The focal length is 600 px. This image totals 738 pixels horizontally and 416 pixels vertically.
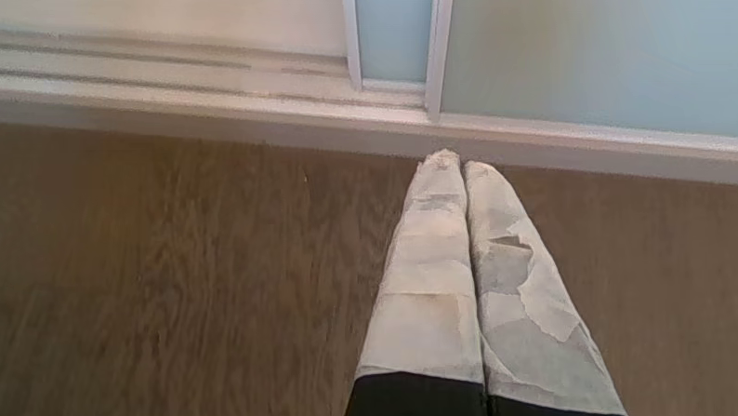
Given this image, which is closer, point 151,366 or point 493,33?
point 493,33

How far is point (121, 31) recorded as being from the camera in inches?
31.62

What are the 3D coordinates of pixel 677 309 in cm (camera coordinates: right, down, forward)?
(37.2, 12.2, 69.9)

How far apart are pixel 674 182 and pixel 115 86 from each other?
731 mm

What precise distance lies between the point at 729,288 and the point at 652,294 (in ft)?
0.32

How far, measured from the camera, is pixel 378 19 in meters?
0.65

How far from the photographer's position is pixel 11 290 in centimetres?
73.8

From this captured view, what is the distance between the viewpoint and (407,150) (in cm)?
78.1

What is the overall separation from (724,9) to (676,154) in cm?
23.9

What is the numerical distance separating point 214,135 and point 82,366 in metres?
0.32

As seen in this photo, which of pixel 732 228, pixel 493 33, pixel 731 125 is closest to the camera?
pixel 493 33

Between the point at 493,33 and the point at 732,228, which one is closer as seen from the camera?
the point at 493,33

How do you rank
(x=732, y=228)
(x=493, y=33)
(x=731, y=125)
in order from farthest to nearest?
(x=732, y=228)
(x=731, y=125)
(x=493, y=33)

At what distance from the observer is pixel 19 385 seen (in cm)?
69.3

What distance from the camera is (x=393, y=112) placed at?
748 mm

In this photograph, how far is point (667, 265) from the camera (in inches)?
28.38

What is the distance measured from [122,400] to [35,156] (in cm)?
35.1

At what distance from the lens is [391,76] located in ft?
2.41

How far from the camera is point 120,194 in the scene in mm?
786

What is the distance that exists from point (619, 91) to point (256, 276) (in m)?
0.47

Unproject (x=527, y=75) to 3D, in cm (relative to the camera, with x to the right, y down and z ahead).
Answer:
(17.2, -14.3, 63.8)

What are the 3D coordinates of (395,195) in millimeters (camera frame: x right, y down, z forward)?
(35, -16, 768)
